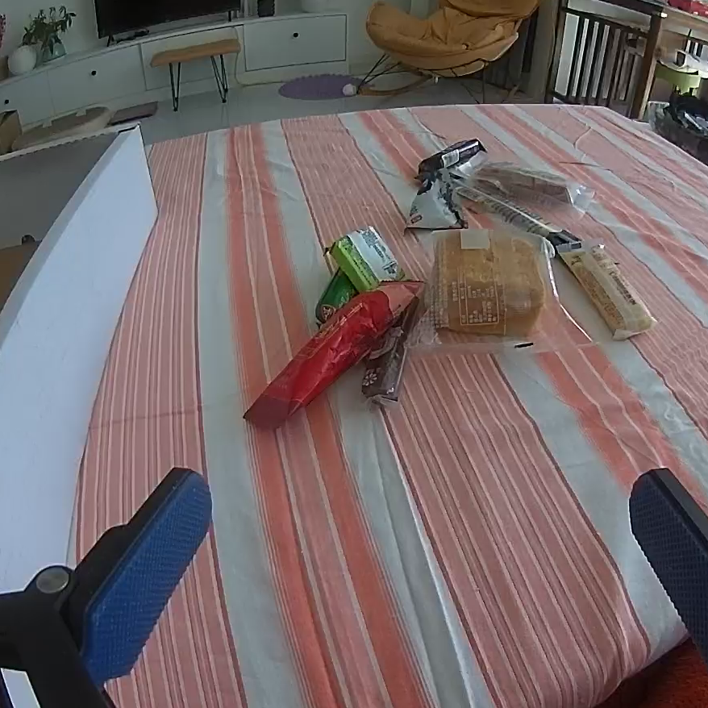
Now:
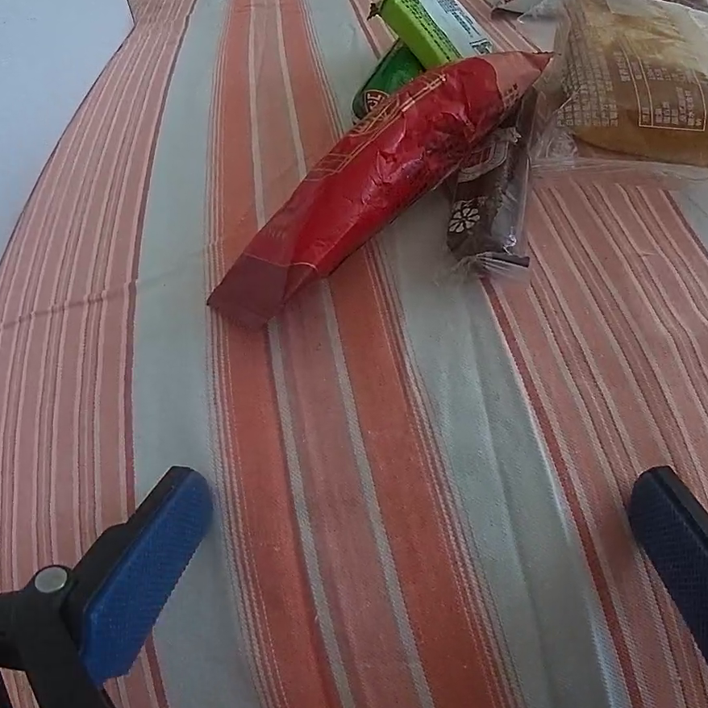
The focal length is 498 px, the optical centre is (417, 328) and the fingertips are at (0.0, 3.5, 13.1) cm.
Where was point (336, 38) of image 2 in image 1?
[303, 252]
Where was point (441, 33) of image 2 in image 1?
[365, 264]
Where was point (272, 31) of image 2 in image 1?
[261, 241]
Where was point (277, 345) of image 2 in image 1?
[281, 439]
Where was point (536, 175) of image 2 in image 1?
[411, 353]
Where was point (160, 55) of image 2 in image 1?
[185, 250]
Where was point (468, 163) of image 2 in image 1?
[374, 349]
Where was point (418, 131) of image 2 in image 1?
[348, 335]
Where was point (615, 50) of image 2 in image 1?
[453, 280]
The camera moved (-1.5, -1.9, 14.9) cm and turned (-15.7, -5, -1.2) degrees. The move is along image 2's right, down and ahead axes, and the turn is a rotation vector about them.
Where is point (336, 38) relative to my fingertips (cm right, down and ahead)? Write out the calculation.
Same point in image 1: (303, 252)
Lens distortion: too large to triangulate
Depth ≈ 22.7 cm
Right of the camera ≈ -4.3 cm
Down from the camera ≈ -15.2 cm
From the fingertips = (right, down, depth) − fingertips = (-4.3, -15.2, 22.7) − (0.0, 3.5, 13.1) = (-4.3, -18.7, 9.6) cm
Between the fingers? no
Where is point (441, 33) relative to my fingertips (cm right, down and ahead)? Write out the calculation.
Same point in image 1: (365, 264)
Lens distortion: too large to triangulate
Depth ≈ 17.6 cm
Right of the camera ≈ 1.0 cm
Down from the camera ≈ -11.9 cm
From the fingertips = (right, down, depth) − fingertips = (1.0, -11.9, 17.6) − (0.0, 3.5, 13.1) = (1.0, -15.4, 4.5) cm
Between the fingers? no
